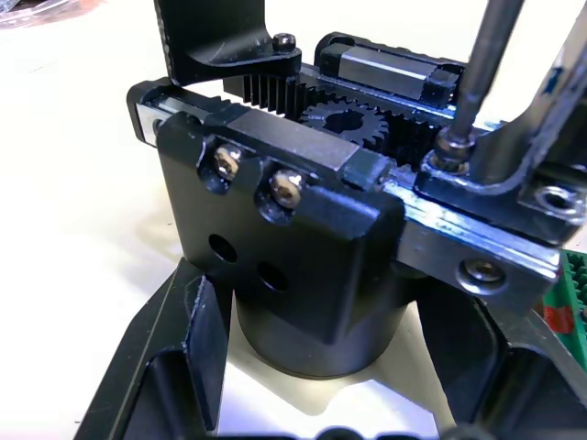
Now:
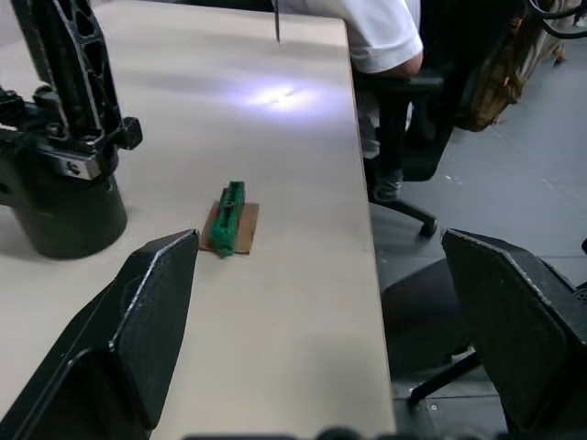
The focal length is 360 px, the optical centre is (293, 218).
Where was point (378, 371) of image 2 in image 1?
out of view
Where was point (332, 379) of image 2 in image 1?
out of view
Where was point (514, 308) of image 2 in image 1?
on the gripper
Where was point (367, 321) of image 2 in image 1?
out of view
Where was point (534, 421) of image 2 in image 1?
on the gripper
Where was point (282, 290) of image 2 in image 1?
out of view
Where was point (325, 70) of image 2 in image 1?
out of view
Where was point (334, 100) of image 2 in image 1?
out of view
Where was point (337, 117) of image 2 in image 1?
out of view
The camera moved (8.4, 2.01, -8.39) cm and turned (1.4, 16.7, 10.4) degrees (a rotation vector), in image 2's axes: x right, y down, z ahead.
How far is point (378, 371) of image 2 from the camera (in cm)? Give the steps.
Match in image 1: out of view, so can't triangulate
Depth ≈ 14.7 cm
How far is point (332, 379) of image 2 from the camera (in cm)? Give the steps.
Match in image 1: out of view, so can't triangulate
Depth ≈ 14.3 cm
